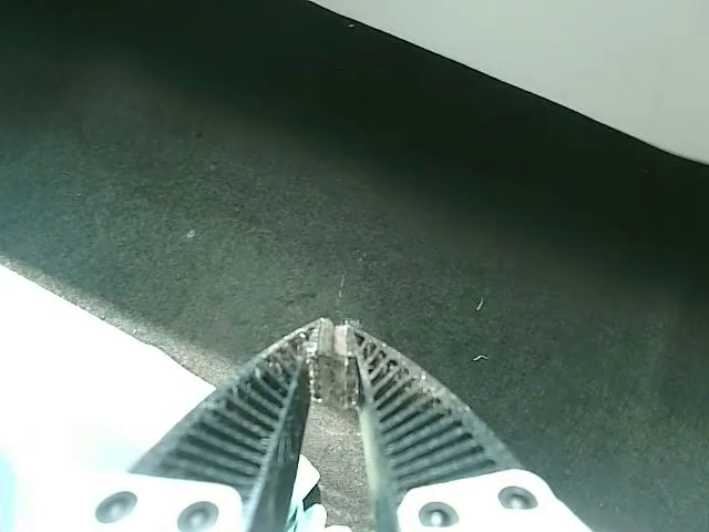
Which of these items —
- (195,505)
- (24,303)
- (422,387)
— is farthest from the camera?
(24,303)

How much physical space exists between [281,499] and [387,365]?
3.6 centimetres

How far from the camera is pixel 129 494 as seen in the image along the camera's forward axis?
7.5cm

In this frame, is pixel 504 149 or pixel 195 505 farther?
pixel 504 149

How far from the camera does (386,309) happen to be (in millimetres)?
295

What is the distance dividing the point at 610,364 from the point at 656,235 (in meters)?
0.090

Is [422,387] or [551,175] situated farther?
[551,175]

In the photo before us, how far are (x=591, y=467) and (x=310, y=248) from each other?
0.663ft

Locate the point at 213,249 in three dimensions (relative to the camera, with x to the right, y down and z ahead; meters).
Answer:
(-0.092, -0.010, 0.298)

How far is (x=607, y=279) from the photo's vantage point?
310 millimetres

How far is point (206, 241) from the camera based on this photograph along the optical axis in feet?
0.983

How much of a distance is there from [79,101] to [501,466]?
0.341 metres

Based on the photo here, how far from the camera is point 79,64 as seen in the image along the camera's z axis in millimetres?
326

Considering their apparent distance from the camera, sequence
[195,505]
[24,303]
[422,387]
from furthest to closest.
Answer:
[24,303] → [422,387] → [195,505]

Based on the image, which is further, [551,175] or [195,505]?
[551,175]

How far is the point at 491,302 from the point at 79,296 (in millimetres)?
239

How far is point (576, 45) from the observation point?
30.0cm

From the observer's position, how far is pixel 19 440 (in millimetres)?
257

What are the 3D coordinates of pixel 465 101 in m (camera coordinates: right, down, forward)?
(0.066, -0.111, 0.336)

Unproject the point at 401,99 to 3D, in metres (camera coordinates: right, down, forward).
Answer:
(0.023, -0.112, 0.334)

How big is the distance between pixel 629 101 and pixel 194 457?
1.104ft

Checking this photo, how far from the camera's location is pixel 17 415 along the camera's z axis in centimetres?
26.1

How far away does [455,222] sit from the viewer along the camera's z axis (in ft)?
1.028
